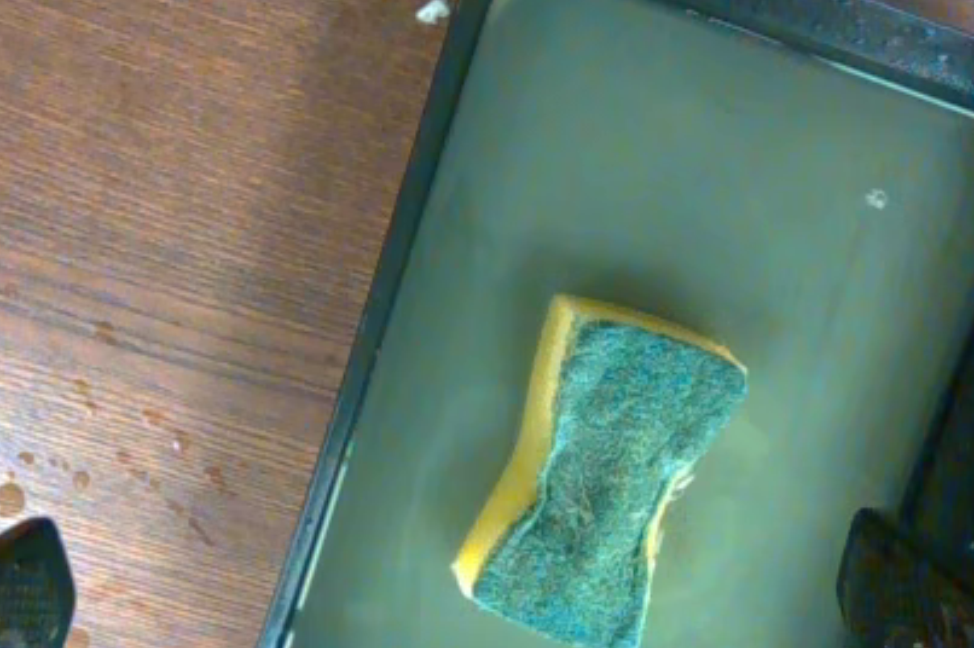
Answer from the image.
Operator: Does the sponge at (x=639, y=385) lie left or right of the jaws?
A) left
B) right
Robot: B)
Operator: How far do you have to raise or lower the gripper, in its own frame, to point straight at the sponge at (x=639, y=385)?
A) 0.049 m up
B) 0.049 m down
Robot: B)
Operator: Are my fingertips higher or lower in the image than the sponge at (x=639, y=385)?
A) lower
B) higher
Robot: A)
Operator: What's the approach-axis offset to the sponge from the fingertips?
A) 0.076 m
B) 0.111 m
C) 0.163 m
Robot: B)
